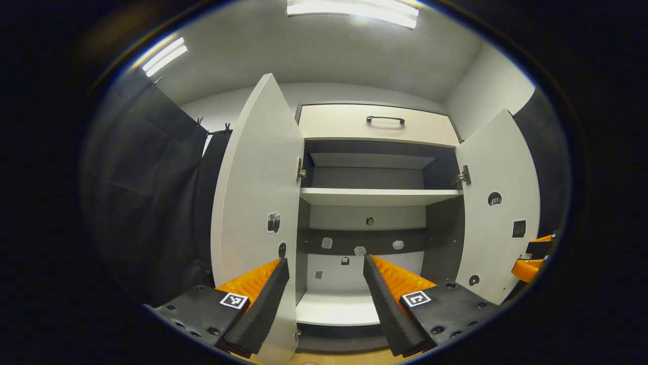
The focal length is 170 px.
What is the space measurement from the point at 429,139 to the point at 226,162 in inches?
20.89

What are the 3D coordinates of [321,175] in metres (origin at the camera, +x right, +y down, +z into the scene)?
(-0.013, -0.043, 0.703)

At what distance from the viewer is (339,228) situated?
2.138 ft

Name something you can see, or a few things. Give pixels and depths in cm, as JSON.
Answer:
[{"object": "dark handle", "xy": [386, 117], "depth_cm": 44.4}, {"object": "shoe cabinet", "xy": [380, 196], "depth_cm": 41.7}]

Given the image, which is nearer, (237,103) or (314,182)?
(314,182)

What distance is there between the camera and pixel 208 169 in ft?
2.491

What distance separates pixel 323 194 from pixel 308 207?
20.5cm

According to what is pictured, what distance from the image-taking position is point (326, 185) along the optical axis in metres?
0.697

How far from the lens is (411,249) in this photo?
23.46 inches

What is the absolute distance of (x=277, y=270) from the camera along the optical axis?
12.6 cm

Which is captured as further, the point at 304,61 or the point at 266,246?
the point at 304,61

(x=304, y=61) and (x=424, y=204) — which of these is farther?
(x=304, y=61)

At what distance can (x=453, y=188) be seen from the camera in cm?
41.7

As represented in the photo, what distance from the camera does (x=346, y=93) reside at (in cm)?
150.5

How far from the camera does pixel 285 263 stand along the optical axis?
0.146 m

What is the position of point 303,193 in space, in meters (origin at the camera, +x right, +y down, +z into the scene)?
(-0.056, 0.029, 0.430)

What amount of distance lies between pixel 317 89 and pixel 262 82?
65.65 inches

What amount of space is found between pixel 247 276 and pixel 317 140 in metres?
0.434
